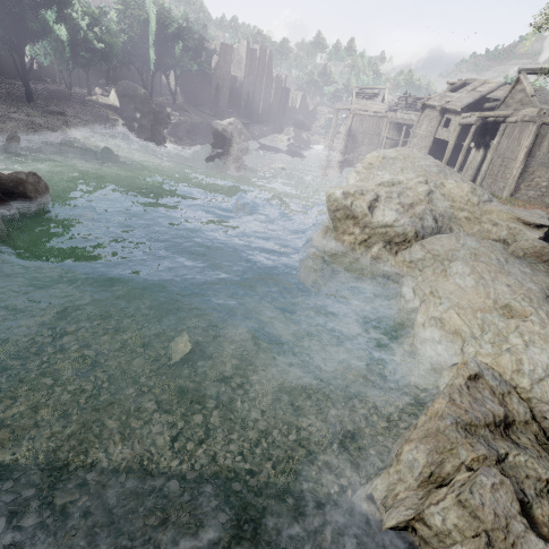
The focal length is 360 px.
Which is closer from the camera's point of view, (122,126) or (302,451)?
(302,451)

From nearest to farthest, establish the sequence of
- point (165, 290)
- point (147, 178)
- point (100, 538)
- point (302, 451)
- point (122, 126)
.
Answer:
point (100, 538)
point (302, 451)
point (165, 290)
point (147, 178)
point (122, 126)

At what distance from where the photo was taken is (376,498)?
4950 millimetres

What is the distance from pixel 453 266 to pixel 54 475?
397 inches

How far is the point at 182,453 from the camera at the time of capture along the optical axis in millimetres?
5930

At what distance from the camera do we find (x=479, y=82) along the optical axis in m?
36.0

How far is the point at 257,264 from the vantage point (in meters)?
14.1

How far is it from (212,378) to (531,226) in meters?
12.4

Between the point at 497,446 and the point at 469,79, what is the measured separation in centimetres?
4325

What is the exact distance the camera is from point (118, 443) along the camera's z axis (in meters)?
5.97

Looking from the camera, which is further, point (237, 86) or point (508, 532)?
point (237, 86)

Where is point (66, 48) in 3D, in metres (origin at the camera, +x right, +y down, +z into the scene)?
(-18.48, -20.21, 32.59)

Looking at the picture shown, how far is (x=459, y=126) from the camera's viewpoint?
30.4m

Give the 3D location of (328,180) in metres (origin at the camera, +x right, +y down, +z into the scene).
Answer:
(4.95, -8.54, 32.33)

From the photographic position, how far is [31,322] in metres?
8.54

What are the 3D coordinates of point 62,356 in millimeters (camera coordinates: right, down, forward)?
(-4288, 1642, 7626)

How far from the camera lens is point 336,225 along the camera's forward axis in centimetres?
1340

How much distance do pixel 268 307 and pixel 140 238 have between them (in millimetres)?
5512

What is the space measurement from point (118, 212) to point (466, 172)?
2944cm

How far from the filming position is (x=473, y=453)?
4.61 metres

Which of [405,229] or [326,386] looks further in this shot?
[405,229]

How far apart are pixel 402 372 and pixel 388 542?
5.15 m

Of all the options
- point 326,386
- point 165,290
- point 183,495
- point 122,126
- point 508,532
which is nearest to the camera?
point 508,532
